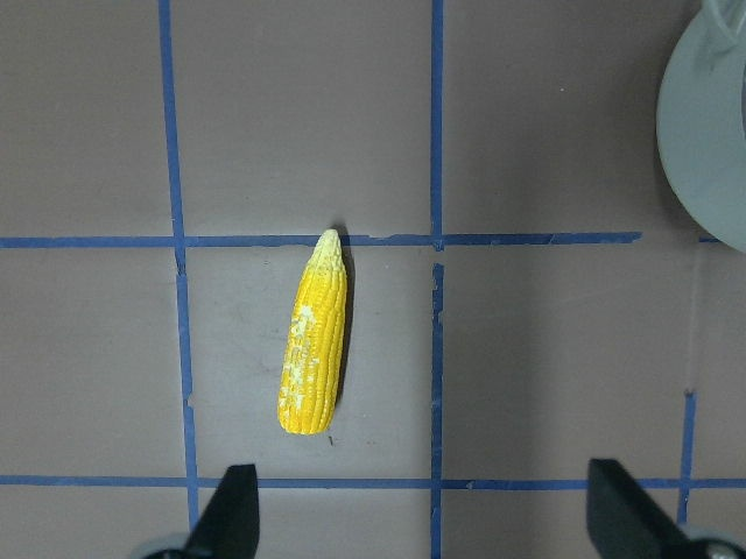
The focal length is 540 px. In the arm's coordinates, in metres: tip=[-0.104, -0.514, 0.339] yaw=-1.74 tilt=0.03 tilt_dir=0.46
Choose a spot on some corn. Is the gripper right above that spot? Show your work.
Corn: at (307, 396)
Going straight down, the gripper lands at: (398, 309)
Error right in the image: about -0.082 m
Error up in the image: about -0.069 m
Image right, in the arm's axes = (cos(yaw), sin(yaw)) = (cos(-1.74), sin(-1.74)) = (-0.168, -0.986)
Image up, in the arm's axes = (-sin(yaw), cos(yaw)) = (0.986, -0.168)
Move = error right * image right + error up * image up = -0.082 * (-0.168, -0.986) + (-0.069) * (0.986, -0.168) = (-0.054, 0.092) m
New position = tip + move = (-0.104, -0.514) + (-0.054, 0.092) = (-0.158, -0.422) m
Length of the move = sqrt((-0.054)^2 + 0.092^2) = 0.107 m
Lined up (within 0.02 m)? 0.107 >= 0.02, so no
